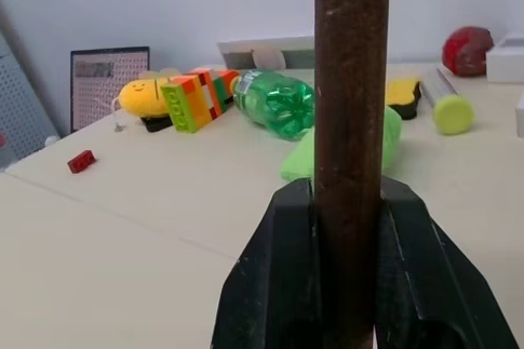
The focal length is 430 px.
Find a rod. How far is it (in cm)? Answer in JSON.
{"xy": [352, 54], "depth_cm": 7.0}
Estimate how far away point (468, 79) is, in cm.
49.6
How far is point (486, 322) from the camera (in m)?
0.059
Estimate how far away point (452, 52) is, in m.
0.493
